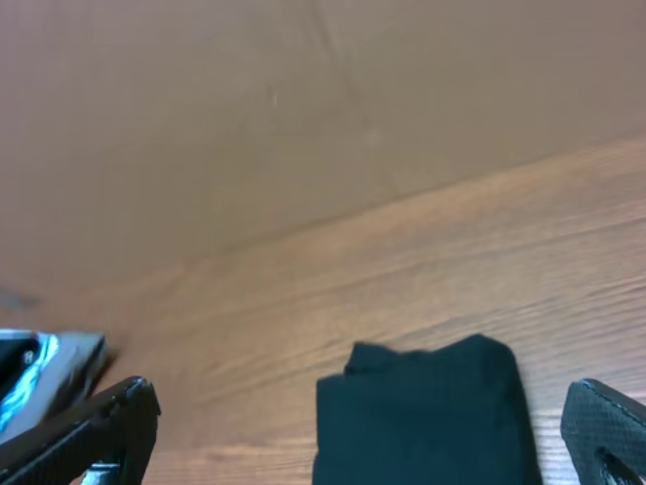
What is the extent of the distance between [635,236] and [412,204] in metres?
0.31

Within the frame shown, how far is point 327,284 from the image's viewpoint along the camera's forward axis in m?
0.64

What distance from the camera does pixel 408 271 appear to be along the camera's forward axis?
58.7cm

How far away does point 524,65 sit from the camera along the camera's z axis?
1.756 ft

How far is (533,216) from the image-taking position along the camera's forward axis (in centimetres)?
55.4

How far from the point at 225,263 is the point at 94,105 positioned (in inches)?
12.51

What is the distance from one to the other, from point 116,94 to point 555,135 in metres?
0.62

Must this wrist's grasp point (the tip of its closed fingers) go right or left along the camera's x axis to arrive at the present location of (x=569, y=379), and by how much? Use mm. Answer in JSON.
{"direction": "right", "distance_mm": 226}

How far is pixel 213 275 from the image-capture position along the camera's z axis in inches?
31.14

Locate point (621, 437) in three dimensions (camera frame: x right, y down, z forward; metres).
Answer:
(0.052, 0.034, 0.071)

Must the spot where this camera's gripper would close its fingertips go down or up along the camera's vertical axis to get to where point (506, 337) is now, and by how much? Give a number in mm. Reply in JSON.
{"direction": "down", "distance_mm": 67}

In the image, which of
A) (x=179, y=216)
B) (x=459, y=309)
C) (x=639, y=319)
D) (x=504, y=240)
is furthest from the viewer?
(x=179, y=216)

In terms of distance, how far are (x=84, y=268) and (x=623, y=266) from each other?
92.3cm

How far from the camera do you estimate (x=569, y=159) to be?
59.5 centimetres

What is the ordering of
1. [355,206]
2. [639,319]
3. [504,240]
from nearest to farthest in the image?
[639,319], [504,240], [355,206]

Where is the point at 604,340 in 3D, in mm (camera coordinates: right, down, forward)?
(275, 95, 402)

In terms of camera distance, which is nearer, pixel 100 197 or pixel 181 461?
pixel 181 461

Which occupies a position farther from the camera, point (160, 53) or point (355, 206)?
point (355, 206)

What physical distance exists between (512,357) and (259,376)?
323mm

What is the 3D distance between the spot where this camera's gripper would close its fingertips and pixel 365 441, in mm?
331

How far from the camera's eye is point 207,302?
74.2cm

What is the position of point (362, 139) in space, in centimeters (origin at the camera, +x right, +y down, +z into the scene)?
(5.9, -15.0, 63.5)

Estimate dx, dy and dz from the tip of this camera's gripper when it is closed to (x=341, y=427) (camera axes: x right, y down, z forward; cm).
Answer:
(1.0, 13.9, 31.4)

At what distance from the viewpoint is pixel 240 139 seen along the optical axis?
65.5 centimetres

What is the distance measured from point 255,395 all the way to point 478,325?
0.943 feet

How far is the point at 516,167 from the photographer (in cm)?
63.5

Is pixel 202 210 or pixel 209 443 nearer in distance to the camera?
pixel 209 443
